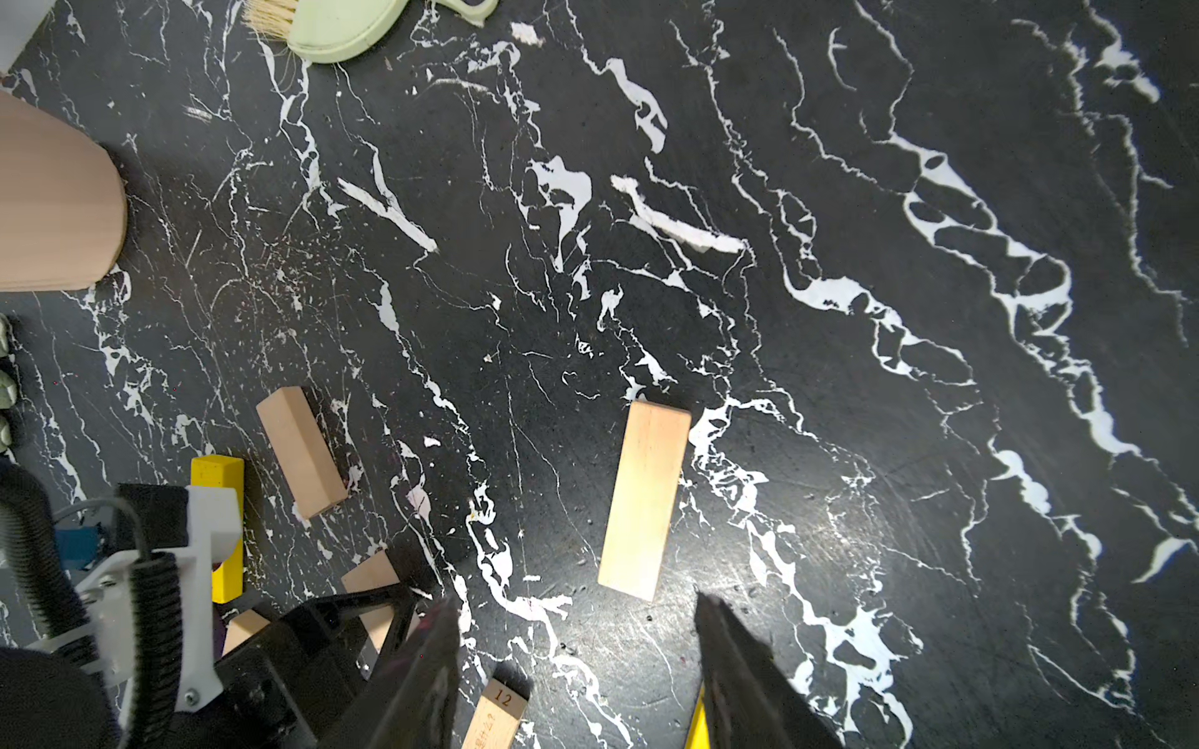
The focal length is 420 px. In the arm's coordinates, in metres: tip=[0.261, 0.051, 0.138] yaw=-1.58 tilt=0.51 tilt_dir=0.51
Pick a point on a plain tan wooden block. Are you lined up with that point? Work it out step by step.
Plain tan wooden block: at (656, 430)
Where the gripper would land: (646, 484)
Offset right in the image ≈ 0.004 m
Offset up in the image ≈ 0.026 m
Image right, in the arm's axes = (cos(yaw), sin(yaw)) = (cos(-1.58), sin(-1.58)) = (-0.009, -1.000)
Image up, in the arm's axes = (-sin(yaw), cos(yaw)) = (1.000, -0.009)
Move = offset right * image right + offset up * image up = 0.004 * (-0.009, -1.000) + 0.026 * (1.000, -0.009) = (0.026, -0.004) m
Target = tip + move = (0.261, 0.051) + (0.026, -0.004) = (0.287, 0.047) m
Distance to move = sqrt(0.026^2 + (-0.004)^2) = 0.026 m
Lined up (within 0.02 m)? 0.026 >= 0.02, so no
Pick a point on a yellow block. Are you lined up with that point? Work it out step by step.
Yellow block: at (218, 472)
Where the gripper would land: (646, 484)
Offset right in the image ≈ -0.282 m
Offset up in the image ≈ -0.014 m (as if seen from straight overhead; perspective puts the point's pixel above the landing spot)
Image right, in the arm's axes = (cos(yaw), sin(yaw)) = (cos(-1.58), sin(-1.58)) = (-0.009, -1.000)
Image up, in the arm's axes = (-sin(yaw), cos(yaw)) = (1.000, -0.009)
Move = offset right * image right + offset up * image up = -0.282 * (-0.009, -1.000) + (-0.014) * (1.000, -0.009) = (-0.011, 0.282) m
Target = tip + move = (0.261, 0.051) + (-0.011, 0.282) = (0.250, 0.333) m
Distance to move = sqrt((-0.011)^2 + 0.282^2) = 0.282 m
Lined up (within 0.02 m)? 0.282 >= 0.02, so no
